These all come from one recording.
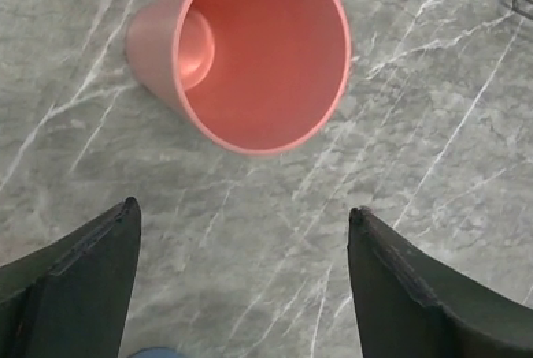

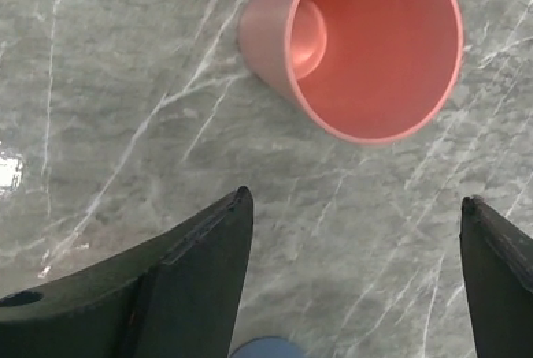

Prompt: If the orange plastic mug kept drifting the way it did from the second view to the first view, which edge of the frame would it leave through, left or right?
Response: left

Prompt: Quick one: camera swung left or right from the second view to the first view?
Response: right

